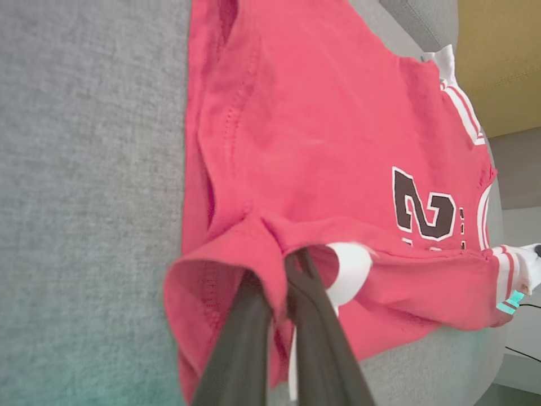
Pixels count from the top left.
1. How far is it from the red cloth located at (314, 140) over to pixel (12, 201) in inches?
5.7 in
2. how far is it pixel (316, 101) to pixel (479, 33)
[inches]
24.2 in
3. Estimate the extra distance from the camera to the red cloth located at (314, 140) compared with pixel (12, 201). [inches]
3.7 in
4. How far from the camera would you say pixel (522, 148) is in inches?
28.0 in
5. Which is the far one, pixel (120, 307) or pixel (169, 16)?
pixel (169, 16)
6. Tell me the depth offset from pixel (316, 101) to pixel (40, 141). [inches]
-3.7 in
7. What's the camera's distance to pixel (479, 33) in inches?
21.7 in
